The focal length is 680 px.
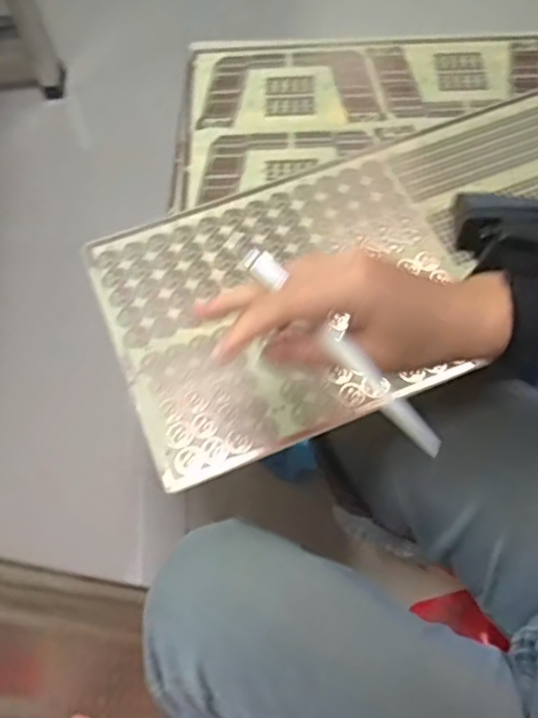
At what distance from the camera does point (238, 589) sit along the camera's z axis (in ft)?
1.50

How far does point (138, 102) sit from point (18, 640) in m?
1.11

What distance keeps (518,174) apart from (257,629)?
422 millimetres

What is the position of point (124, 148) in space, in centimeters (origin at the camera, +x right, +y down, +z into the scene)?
(-29.3, -42.8, 138.4)

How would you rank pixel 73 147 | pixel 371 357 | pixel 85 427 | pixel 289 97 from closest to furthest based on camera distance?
pixel 371 357 < pixel 289 97 < pixel 73 147 < pixel 85 427

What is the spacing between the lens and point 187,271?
1.791ft

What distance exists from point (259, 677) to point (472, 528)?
7.77 inches

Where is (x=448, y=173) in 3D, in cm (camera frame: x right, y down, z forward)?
(15.4, -15.9, 57.8)

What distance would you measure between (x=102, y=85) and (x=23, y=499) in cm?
84.1

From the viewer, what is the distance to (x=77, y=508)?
1457 mm

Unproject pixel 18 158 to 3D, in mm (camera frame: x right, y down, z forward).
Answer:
(-483, -387, 1317)

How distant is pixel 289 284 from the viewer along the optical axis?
0.35 meters

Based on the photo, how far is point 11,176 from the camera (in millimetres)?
1331

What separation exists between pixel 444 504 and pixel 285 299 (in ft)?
0.87

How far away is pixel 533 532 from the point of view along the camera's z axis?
504mm

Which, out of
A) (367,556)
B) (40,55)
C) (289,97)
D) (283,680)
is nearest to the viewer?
(283,680)

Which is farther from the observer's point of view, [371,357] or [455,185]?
[455,185]

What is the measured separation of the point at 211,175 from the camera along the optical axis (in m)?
0.60

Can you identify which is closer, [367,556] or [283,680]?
[283,680]

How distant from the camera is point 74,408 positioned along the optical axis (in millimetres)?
1480

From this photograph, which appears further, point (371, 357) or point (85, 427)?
point (85, 427)

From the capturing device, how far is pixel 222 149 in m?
0.61

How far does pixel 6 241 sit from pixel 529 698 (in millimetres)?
1247
